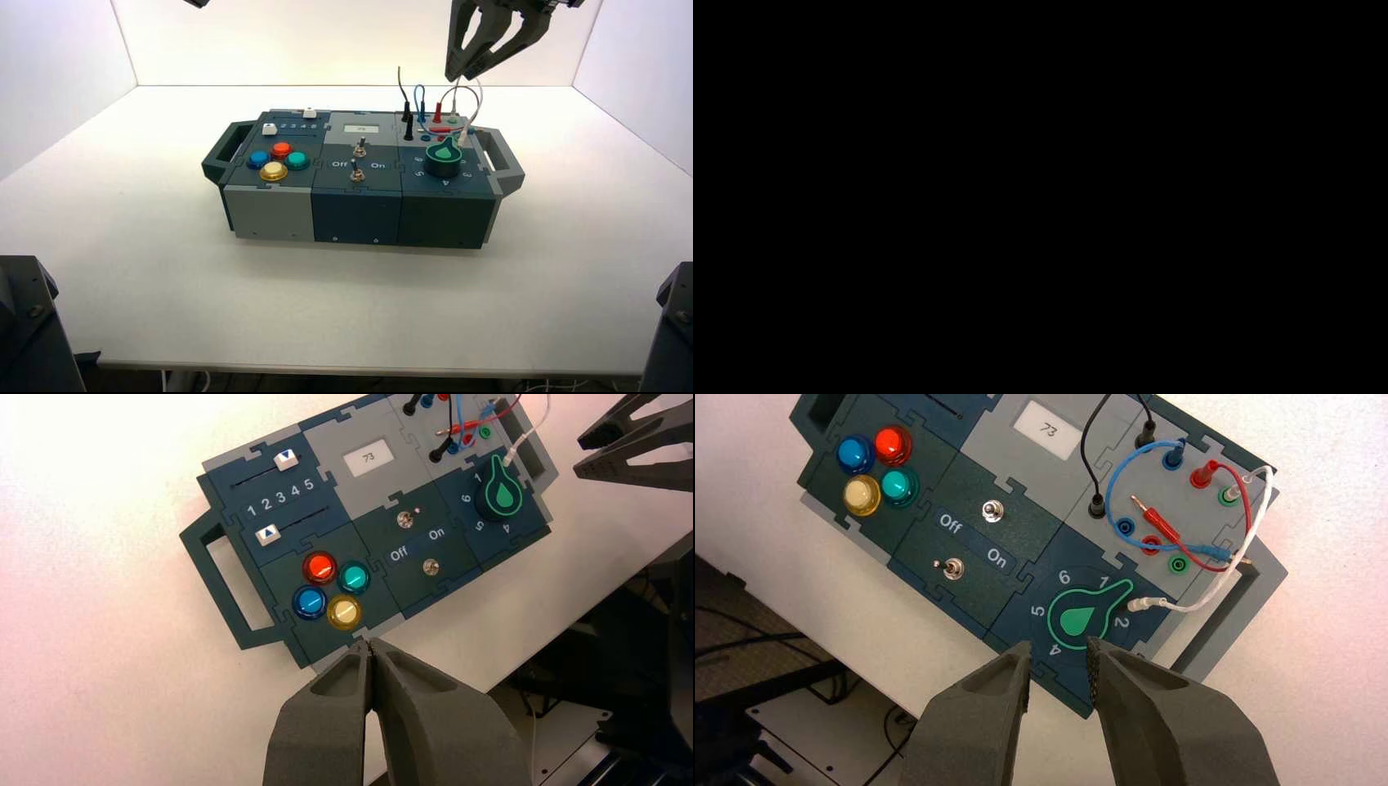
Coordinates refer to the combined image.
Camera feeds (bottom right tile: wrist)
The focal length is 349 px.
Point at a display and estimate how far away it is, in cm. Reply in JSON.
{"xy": [1050, 430], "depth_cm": 25.8}
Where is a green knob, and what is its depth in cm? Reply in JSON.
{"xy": [1087, 614], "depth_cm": 23.7}
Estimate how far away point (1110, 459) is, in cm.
25.1
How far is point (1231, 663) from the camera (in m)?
0.32
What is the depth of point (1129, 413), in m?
0.25
